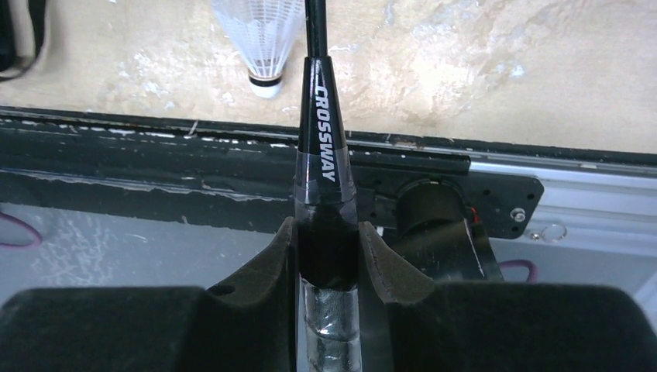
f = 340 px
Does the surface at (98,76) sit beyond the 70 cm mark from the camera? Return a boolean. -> False
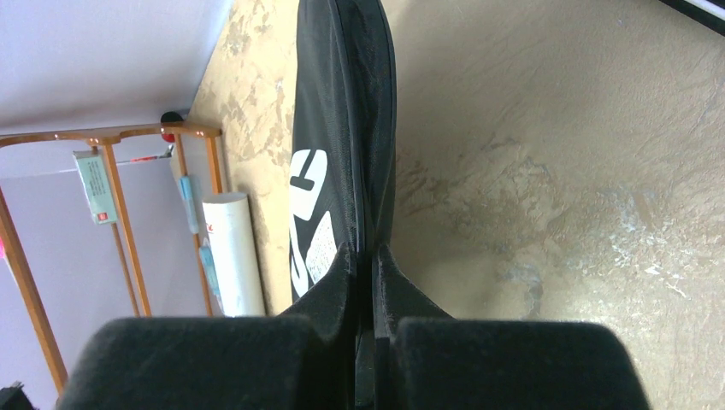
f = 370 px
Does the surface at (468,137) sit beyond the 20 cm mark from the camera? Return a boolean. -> True
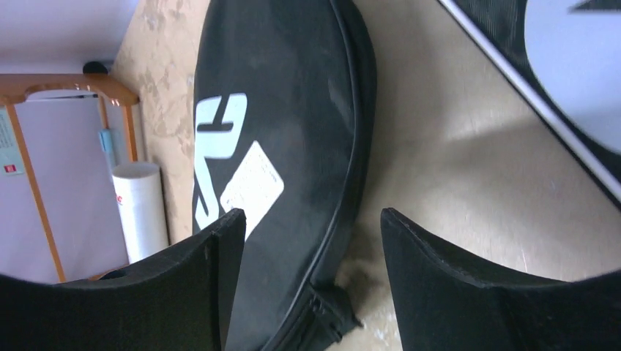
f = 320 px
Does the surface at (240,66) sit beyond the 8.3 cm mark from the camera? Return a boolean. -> True
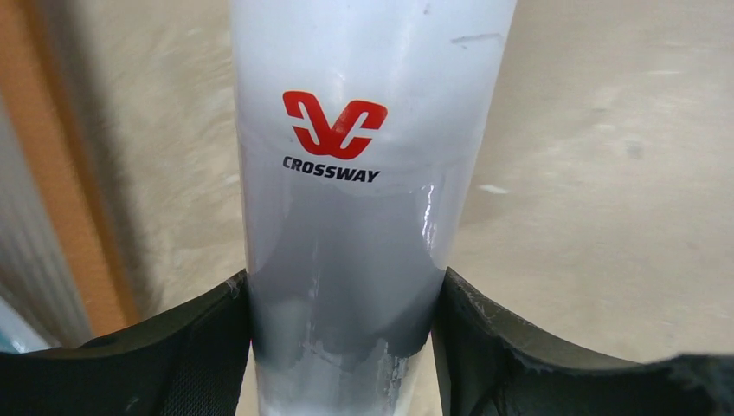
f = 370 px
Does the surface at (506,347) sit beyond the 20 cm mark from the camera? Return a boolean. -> False
